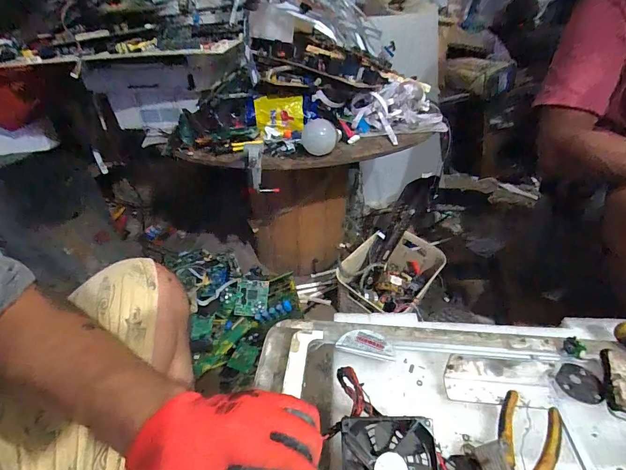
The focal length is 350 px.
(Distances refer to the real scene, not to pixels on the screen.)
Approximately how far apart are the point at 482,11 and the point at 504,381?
2192 millimetres

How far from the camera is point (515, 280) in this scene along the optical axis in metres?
1.00

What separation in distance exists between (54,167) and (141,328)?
2.814ft

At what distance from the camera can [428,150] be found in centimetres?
135.2

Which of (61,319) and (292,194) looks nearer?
(61,319)

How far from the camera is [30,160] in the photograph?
976 mm

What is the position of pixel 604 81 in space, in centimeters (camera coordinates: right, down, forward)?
(56.1, -29.5, 67.1)

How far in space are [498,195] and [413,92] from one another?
0.91 metres

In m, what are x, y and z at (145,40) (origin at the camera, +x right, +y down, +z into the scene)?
(-0.307, -0.356, 0.641)

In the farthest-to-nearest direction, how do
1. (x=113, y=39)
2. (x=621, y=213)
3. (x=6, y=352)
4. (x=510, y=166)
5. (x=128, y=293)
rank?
(x=510, y=166)
(x=113, y=39)
(x=621, y=213)
(x=128, y=293)
(x=6, y=352)

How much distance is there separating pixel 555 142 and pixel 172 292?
2.631 ft

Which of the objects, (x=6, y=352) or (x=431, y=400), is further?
(x=431, y=400)

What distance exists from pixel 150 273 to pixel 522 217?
3.969 ft

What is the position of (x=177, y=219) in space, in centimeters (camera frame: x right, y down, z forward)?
(-52.0, -5.9, 134.2)

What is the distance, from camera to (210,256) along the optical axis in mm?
1085

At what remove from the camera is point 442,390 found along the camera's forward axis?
0.47m

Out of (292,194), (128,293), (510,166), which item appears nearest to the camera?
(128,293)

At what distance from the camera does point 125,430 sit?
0.26 metres

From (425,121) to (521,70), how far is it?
118.8cm

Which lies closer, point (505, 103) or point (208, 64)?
point (208, 64)

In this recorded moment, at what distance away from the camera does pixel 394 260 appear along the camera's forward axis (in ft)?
3.35

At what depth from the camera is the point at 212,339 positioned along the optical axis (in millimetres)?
850

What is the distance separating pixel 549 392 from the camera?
0.45 meters
